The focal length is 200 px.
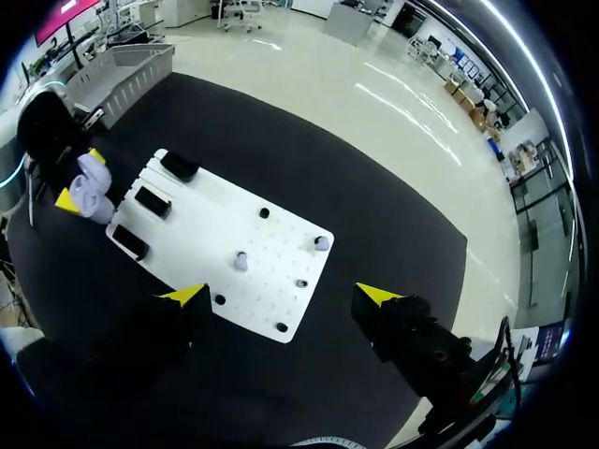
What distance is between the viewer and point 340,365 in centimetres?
21.8

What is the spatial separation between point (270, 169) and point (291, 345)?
24.6 centimetres

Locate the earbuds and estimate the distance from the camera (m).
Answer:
(241, 259), 0.203 m

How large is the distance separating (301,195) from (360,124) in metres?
0.23

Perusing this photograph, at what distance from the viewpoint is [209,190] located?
0.816ft

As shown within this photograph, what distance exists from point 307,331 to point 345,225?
15.9 cm

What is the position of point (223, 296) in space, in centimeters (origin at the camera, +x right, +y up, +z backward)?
(-7.7, -9.2, -21.3)

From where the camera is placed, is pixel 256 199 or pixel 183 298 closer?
pixel 183 298

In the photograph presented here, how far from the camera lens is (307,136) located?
1.057ft

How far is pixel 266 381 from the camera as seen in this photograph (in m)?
0.19

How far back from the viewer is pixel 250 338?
209 millimetres

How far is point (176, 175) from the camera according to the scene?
0.23 meters

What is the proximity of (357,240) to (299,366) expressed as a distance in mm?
198

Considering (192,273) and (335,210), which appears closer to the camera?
(192,273)

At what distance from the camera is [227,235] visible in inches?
9.33

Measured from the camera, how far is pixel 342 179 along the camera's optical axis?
30.9 cm

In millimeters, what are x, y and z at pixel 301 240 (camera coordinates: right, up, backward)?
(17, -29, -255)

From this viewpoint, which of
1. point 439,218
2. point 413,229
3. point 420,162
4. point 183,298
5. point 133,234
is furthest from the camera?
point 420,162
